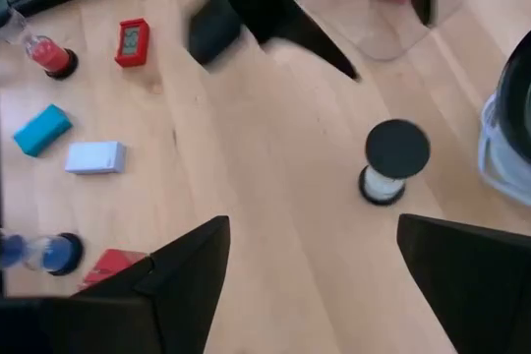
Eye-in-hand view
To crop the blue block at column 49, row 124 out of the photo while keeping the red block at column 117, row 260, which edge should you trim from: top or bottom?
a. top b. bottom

a

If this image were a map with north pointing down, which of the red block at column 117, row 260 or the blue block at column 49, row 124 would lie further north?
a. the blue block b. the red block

b

